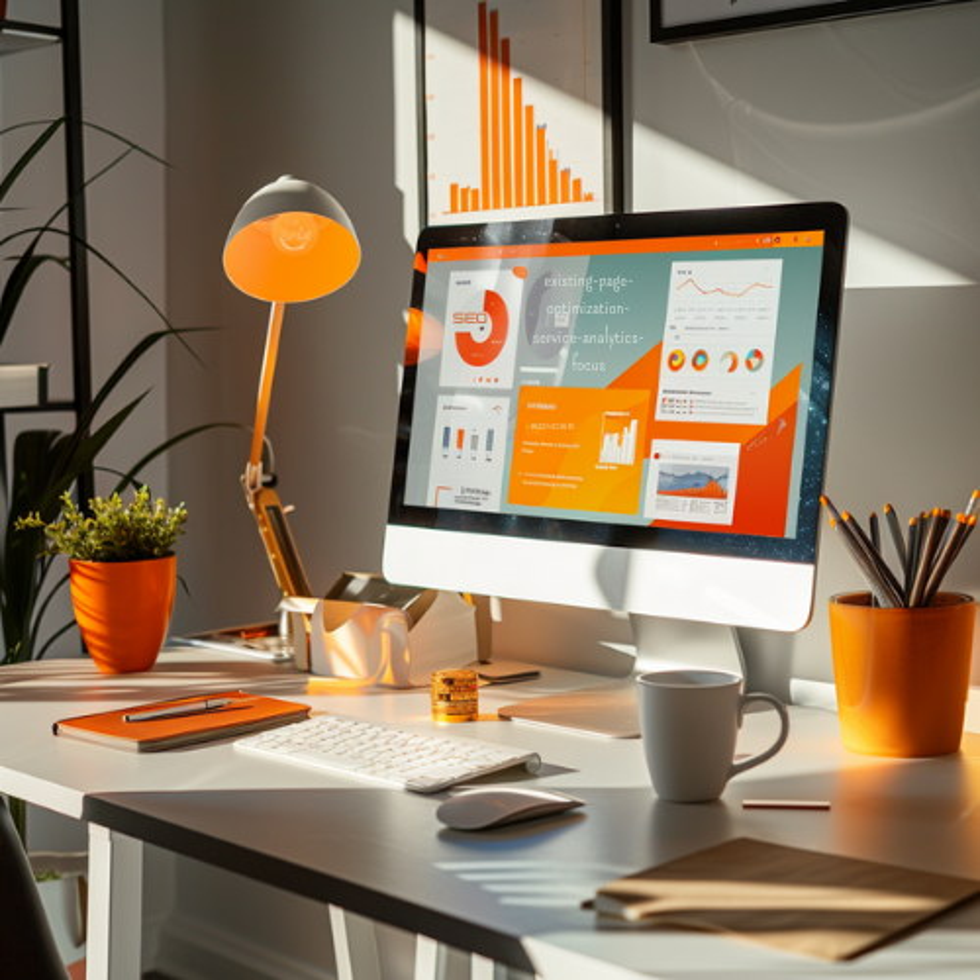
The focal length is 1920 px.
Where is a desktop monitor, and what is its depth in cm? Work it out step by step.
Location: (620, 412)
Edge pixels: (392, 487), (835, 342)
Size in the image = √((835 − 392)² + (487 − 342)²) = 466 px
True size ≈ 46.2 cm
Distance = focal length × true size / size in the image = 1920 × 46.2 / 466 = 190.4 cm
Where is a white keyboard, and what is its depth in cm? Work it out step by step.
Location: (385, 753)
Edge pixels: (236, 741), (538, 769)
Size in the image = √((538 − 236)² + (769 − 741)²) = 303 px
True size ≈ 27.3 cm
Distance = focal length × true size / size in the image = 1920 × 27.3 / 303 = 173.0 cm
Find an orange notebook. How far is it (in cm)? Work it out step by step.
Location: (183, 722)
Edge pixels: (55, 734), (308, 708)
Size in the image = √((308 − 55)² + (734 − 708)²) = 254 px
True size ≈ 24.3 cm
Distance = focal length × true size / size in the image = 1920 × 24.3 / 254 = 183.7 cm
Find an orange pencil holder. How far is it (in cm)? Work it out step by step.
Location: (902, 675)
Edge pixels: (900, 757), (902, 610)
Size in the image = √((902 − 900)² + (757 − 610)²) = 147 px
True size ≈ 13.4 cm
Distance = focal length × true size / size in the image = 1920 × 13.4 / 147 = 175.0 cm
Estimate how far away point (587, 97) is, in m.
2.144
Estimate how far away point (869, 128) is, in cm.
192.0
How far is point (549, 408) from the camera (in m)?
1.964
